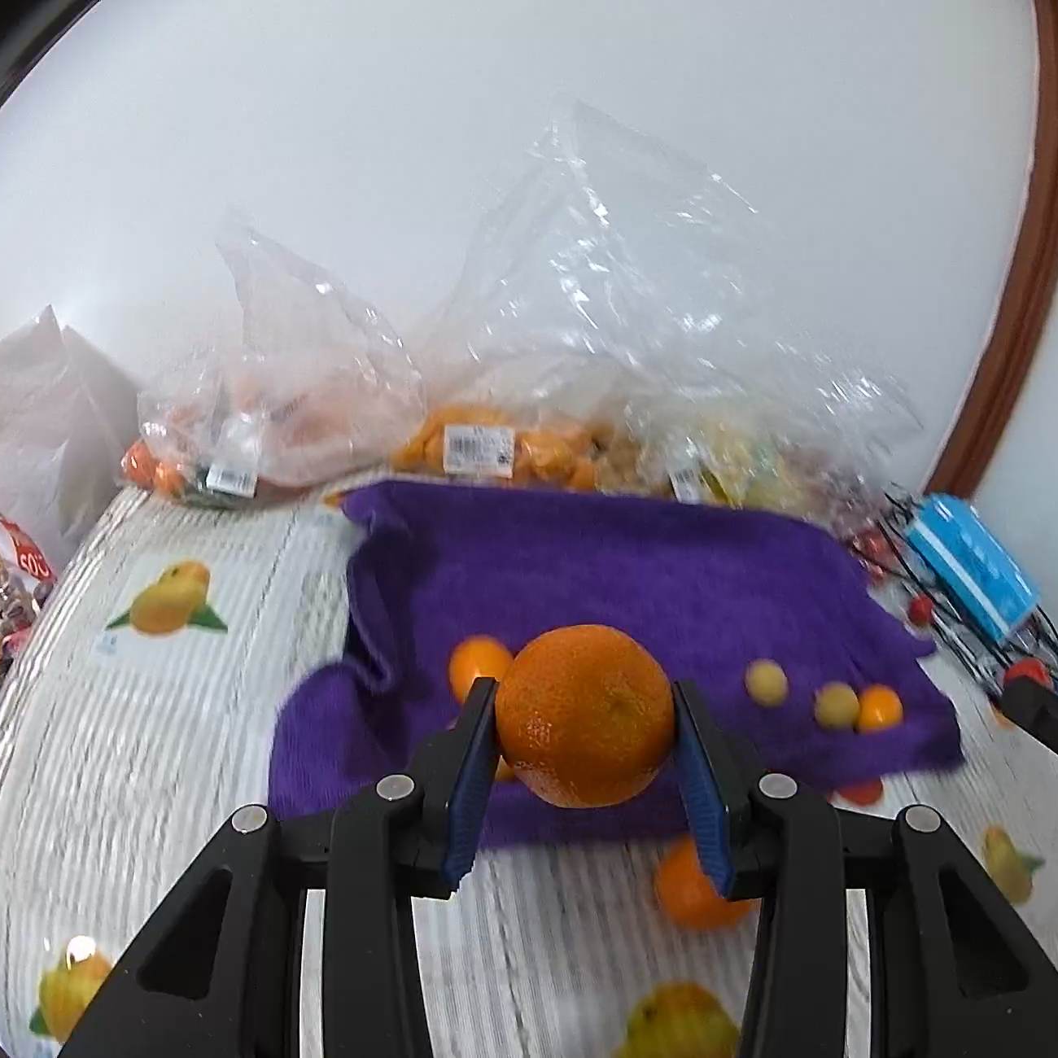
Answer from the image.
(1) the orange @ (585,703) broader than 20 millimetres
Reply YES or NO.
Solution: YES
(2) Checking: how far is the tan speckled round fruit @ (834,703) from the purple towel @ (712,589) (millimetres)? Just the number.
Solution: 120
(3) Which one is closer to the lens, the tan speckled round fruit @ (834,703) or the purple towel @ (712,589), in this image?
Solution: tan speckled round fruit
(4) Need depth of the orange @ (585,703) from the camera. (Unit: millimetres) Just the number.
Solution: 97
